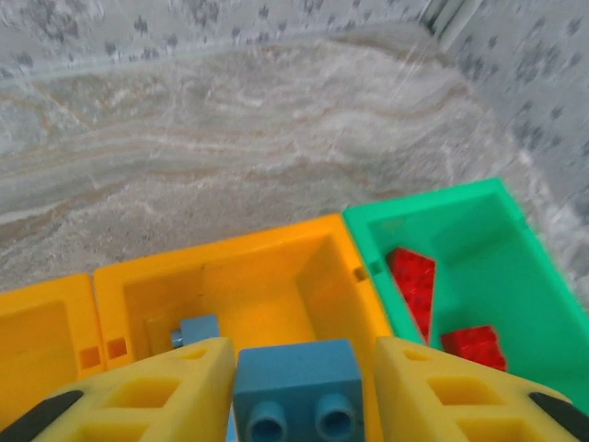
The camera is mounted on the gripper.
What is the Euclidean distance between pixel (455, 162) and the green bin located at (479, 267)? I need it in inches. roughly 5.1 in
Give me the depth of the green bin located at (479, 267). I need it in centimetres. roughly 25.5 cm
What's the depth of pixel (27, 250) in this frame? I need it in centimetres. roughly 21.8 cm
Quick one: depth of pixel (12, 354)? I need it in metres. roughly 0.173 m
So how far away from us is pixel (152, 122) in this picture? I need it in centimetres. roughly 28.0 cm
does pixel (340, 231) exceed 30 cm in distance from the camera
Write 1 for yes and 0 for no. 0
